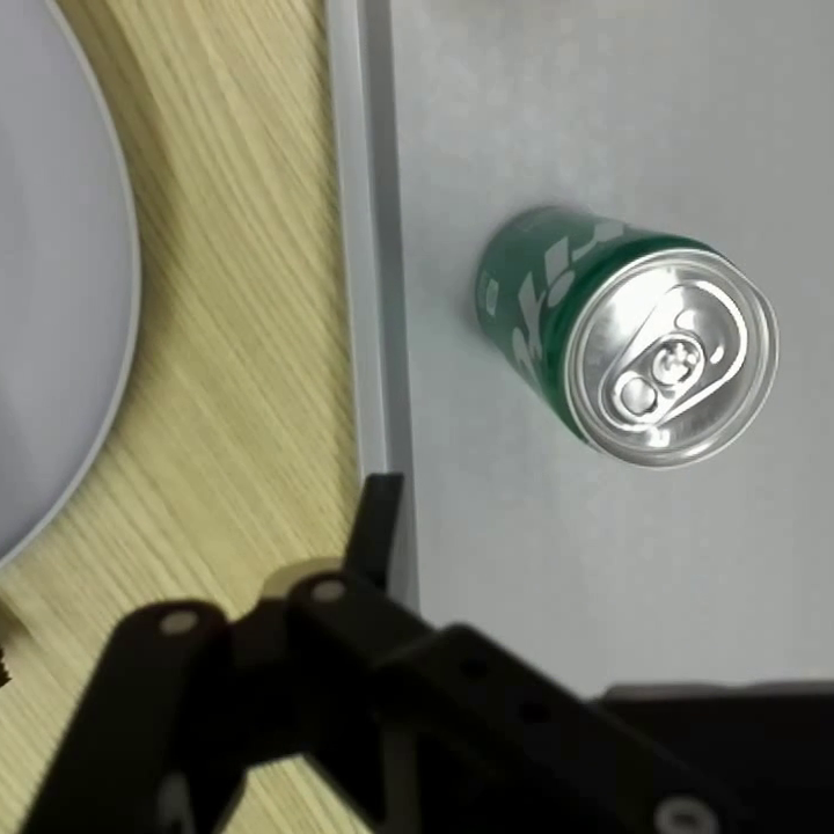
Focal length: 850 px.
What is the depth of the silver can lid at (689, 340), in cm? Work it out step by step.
Physical span ~ 5.2 cm
Opposite edges: (589, 441), (749, 281)
Span in pixels = sqrt((749 - 589)**2 + (441 - 281)**2) = 226 px
Depth = focal length * physical span / span in pixels = 850 * 5.2 / 226 = 19.6 cm
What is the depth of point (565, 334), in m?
0.20
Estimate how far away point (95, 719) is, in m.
0.09
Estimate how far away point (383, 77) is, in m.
0.27
